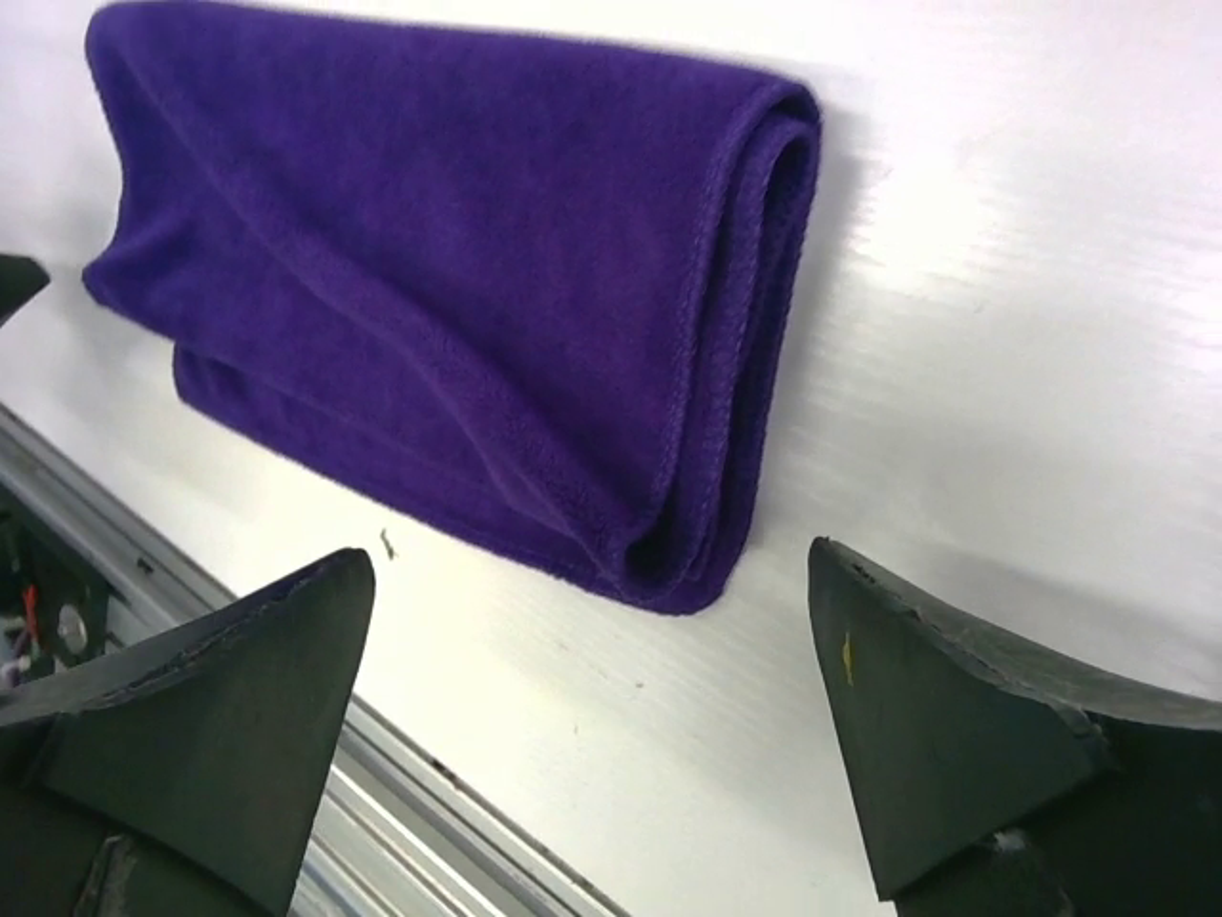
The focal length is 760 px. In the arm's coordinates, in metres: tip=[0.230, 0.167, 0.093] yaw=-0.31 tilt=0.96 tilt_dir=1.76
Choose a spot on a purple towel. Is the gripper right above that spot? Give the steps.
Purple towel: pixel (472, 272)
Where the gripper would land: (703, 528)
Offset right in the picture: about -0.068 m
Offset up in the picture: about 0.069 m
Picture right, in the arm's axes = (cos(yaw), sin(yaw)) = (cos(-0.31), sin(-0.31)) = (0.952, -0.305)
Picture up, in the arm's axes = (-sin(yaw), cos(yaw)) = (0.305, 0.952)
Move = offset right * picture right + offset up * picture up = -0.068 * (0.952, -0.305) + 0.069 * (0.305, 0.952) = (-0.044, 0.086) m
Goal = tip + move = (0.230, 0.167) + (-0.044, 0.086) = (0.186, 0.253) m
Length of the move = sqrt((-0.044)^2 + 0.086^2) = 0.097 m
Lined up (within 0.02 m)? 0.097 >= 0.02, so no
